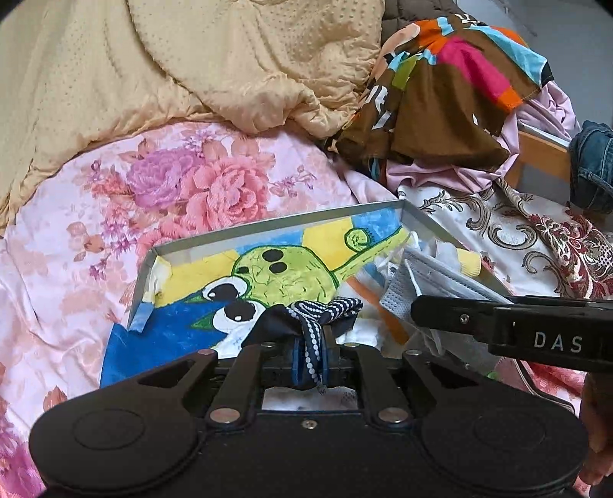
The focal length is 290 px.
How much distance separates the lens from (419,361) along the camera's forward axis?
8.8 centimetres

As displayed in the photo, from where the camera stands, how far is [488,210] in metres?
0.351

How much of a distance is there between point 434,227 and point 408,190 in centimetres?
12.9

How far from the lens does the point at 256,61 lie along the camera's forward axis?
0.574 m

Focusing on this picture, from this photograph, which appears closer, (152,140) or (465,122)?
(465,122)

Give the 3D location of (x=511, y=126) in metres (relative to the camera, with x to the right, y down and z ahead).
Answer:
(0.349, -0.241, 0.364)

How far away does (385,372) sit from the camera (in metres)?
0.082

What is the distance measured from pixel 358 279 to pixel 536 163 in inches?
16.23

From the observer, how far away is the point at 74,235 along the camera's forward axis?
0.306 m

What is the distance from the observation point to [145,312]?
23.8 centimetres

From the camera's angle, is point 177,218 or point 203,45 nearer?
point 177,218

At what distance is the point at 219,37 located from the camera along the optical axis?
1.743 feet

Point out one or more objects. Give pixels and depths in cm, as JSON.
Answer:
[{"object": "shallow tray", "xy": [268, 224], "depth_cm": 35.7}, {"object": "cream brocade-patterned fabric", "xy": [498, 226], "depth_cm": 32.8}, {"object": "brown garment", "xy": [441, 104], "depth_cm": 37.7}, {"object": "lilac cloth", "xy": [456, 176], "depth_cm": 40.2}, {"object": "pink floral bedsheet", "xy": [184, 184], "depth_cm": 40.7}, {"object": "tan dimpled quilt", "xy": [199, 58], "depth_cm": 48.3}]

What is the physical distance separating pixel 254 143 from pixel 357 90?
25.0cm

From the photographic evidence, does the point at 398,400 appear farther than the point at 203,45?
No

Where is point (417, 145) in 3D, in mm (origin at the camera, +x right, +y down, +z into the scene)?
(167, -186, 400)

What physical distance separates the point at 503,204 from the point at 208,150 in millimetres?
486

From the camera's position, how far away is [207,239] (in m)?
0.340
